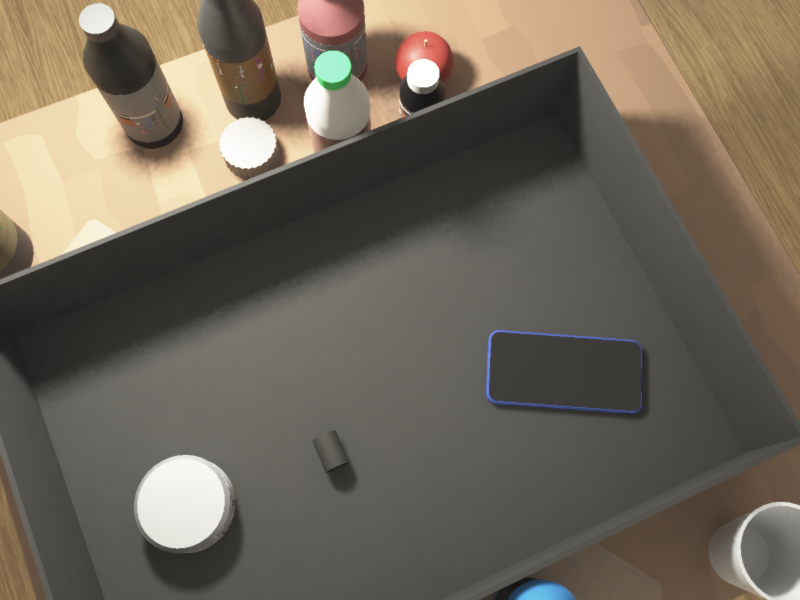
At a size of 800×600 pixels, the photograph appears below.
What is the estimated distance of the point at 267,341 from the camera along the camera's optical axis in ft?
2.752

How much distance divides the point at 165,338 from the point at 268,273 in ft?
0.388

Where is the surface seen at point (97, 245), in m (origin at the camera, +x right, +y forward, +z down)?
(-0.261, 0.742, -0.047)

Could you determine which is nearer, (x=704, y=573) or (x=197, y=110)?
(x=704, y=573)

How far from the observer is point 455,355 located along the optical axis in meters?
0.836

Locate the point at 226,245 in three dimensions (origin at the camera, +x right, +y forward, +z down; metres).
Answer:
(-0.173, 0.858, -0.054)

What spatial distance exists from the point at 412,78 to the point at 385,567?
1.493ft

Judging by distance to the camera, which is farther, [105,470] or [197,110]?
[197,110]

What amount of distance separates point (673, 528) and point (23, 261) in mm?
672

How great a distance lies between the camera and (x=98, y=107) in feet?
2.998

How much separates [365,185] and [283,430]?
257mm

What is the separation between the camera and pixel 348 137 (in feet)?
2.565

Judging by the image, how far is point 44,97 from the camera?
6.043 ft

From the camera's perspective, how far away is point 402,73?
34.98 inches

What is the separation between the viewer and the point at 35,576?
2.554ft

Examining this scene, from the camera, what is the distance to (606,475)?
2.640 feet

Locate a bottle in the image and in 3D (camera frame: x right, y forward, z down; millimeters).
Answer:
(129, 78), at (-244, 777, -200)
